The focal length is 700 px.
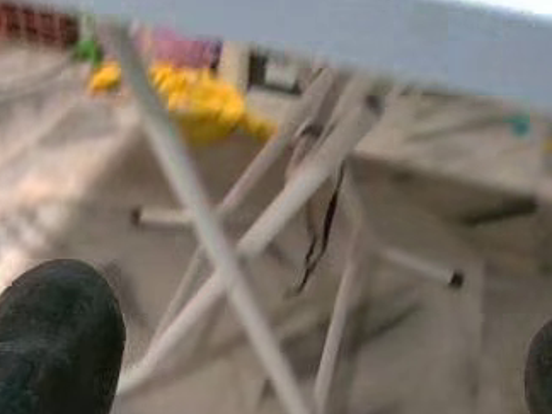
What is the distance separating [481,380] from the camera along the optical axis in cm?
103.4

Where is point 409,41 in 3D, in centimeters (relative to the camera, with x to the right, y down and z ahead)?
(5.6, -6.9, 29.8)

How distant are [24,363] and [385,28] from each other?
254mm

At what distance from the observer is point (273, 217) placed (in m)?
0.672

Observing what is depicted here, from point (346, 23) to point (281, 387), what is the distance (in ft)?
1.747

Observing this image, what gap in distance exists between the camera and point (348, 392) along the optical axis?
0.994 meters

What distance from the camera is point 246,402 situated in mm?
957

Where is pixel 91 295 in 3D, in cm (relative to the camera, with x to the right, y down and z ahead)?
(-2.5, 1.2, 9.5)

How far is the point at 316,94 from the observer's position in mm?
878

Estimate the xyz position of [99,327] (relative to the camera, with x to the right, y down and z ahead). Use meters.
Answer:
(-0.024, 0.016, 0.093)

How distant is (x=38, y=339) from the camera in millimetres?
78

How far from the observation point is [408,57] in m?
0.302

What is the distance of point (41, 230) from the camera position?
1.192 metres

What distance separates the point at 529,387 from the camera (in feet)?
0.341
